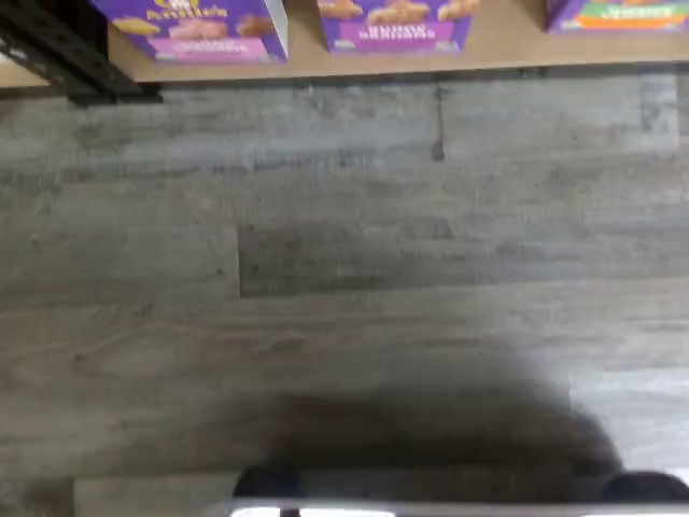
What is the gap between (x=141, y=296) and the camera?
0.76 m

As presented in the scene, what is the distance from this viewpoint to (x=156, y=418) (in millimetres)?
749

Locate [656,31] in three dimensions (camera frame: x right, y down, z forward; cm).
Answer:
(30.7, -24.1, 66.3)

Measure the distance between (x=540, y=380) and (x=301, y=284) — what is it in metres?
0.29

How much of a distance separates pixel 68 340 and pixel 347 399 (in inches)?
12.99

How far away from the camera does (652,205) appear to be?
0.73 metres

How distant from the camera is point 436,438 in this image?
2.401ft

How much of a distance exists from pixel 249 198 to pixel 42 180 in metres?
0.24

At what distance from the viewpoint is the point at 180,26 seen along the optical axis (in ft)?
1.86

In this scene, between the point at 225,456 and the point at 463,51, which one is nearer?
the point at 463,51

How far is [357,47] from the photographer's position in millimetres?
658

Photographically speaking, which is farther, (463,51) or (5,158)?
(5,158)

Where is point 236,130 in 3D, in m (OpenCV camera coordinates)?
(-0.136, -0.161, 0.755)

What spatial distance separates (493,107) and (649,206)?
20.7 centimetres

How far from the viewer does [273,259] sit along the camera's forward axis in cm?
74.8

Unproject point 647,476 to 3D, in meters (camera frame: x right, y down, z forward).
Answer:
(0.278, 0.195, 0.620)

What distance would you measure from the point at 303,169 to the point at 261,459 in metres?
0.34

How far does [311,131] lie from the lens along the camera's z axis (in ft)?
2.46

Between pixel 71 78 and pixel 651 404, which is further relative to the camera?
pixel 651 404

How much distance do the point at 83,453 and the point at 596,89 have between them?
2.353 ft

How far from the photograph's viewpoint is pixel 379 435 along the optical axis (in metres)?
0.73
